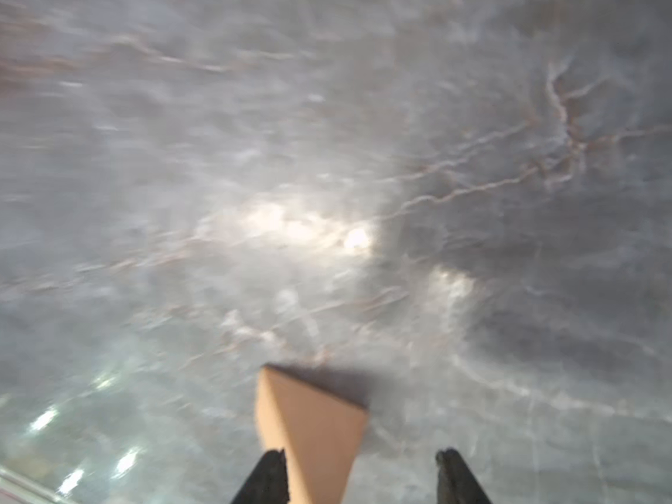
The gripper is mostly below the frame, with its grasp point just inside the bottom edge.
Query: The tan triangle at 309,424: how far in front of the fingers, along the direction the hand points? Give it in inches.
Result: I'd say 1.2 inches.
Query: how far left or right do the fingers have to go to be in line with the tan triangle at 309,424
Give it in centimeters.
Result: Probably 1.6 centimeters to the left.
